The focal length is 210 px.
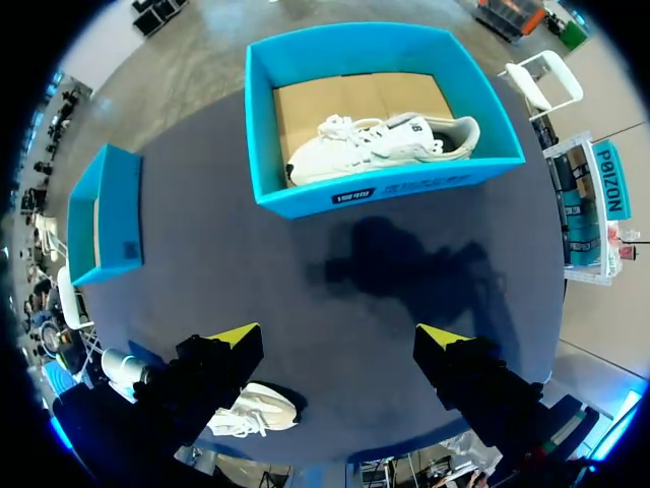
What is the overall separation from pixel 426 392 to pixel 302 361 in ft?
0.89

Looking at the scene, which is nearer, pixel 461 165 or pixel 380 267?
pixel 461 165

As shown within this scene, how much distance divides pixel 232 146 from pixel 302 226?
22.2cm

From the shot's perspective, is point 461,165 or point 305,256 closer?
point 461,165

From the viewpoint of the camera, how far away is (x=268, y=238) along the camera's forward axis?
0.35m

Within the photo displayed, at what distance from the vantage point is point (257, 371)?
1.176ft

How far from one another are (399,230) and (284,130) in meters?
0.27

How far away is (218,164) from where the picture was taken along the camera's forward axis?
350mm

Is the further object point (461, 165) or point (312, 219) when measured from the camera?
point (312, 219)

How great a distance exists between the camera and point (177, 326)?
0.36m

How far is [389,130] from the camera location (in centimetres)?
24.9

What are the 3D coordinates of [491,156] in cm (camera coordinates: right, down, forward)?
(26.3, -16.3, 27.7)

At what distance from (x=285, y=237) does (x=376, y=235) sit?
151 millimetres

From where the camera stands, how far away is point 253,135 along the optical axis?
0.21 metres

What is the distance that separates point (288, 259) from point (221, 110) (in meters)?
0.37

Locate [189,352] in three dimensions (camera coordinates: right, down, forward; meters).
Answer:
(-0.058, 0.039, 0.061)

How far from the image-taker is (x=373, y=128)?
0.25 m

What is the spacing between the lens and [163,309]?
0.36 meters

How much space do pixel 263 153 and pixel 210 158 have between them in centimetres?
21.1

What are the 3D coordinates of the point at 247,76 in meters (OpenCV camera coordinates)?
(-0.130, -0.245, 0.207)

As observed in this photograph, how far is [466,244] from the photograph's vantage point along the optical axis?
1.136 ft
